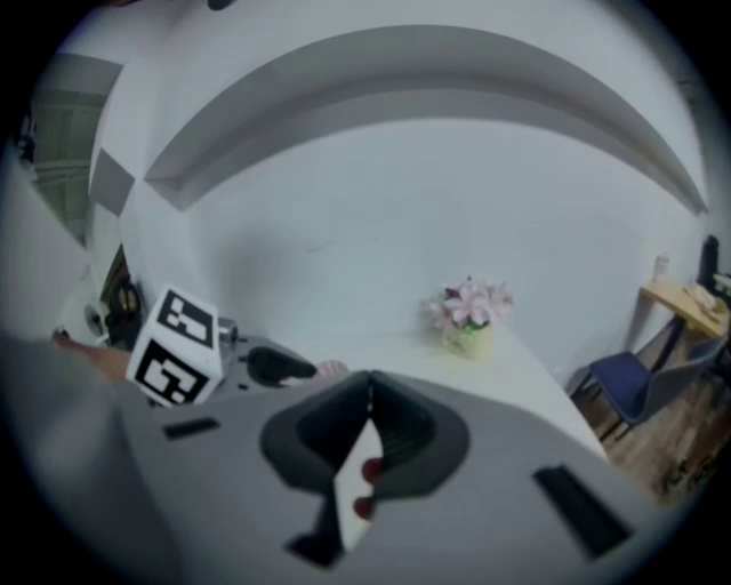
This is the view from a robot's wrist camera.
Q: Which one is closer up, the surface at (278, 230) or the flower pot at (468, 311)?
A: flower pot at (468, 311)
Q: Which one is closer up, the surface at (486, 297) or the surface at (377, 163)?
A: surface at (486, 297)
Q: Which one is closer up, the surface at (395, 325) or the surface at (433, 259)?
A: surface at (433, 259)
Q: Estimate the distance from the camera to the surface at (488, 197). (Unit: millimeters)
A: 369
Q: Where along the depth axis is the surface at (336, 241), counting from the camera, in millimeters?
A: 456
